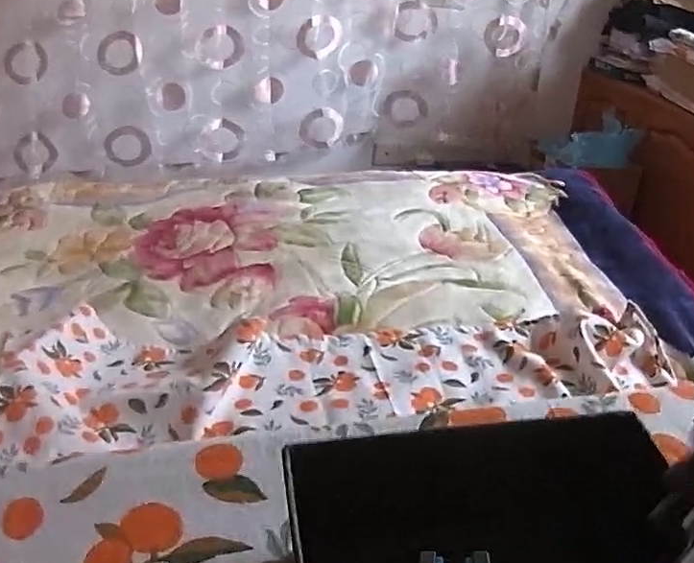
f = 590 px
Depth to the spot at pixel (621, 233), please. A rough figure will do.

1126 mm

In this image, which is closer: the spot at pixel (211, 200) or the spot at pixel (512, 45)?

the spot at pixel (211, 200)

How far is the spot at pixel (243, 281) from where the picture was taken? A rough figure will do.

921 mm

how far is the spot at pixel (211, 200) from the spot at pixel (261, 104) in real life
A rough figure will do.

845 mm

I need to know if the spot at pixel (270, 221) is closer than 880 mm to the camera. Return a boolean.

false

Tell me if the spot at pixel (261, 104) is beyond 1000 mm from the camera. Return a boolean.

true

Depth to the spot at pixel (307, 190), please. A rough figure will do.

1228 mm

